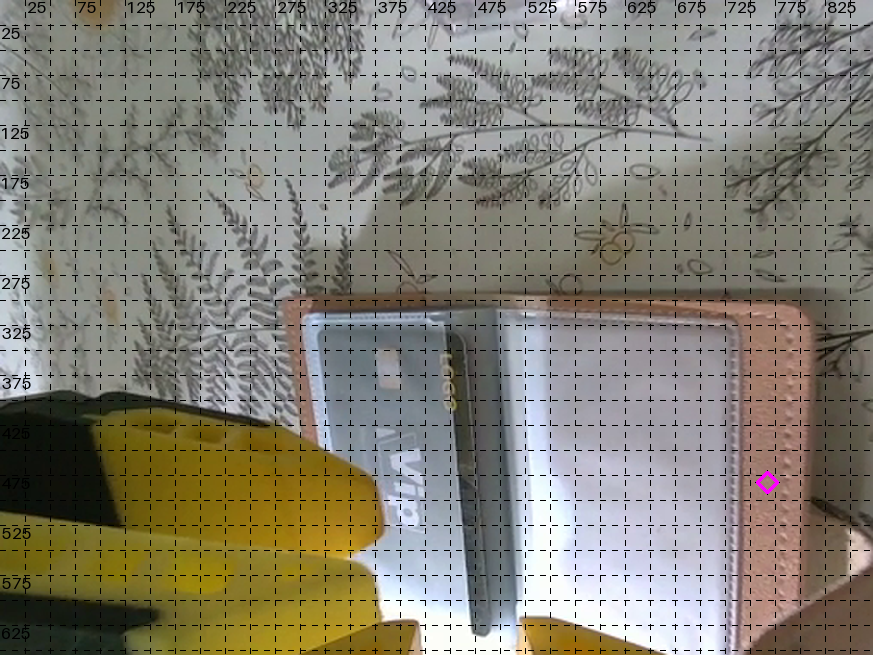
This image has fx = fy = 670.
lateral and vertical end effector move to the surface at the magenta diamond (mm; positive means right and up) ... [58, 2]
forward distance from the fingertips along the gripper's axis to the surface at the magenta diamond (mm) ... 39
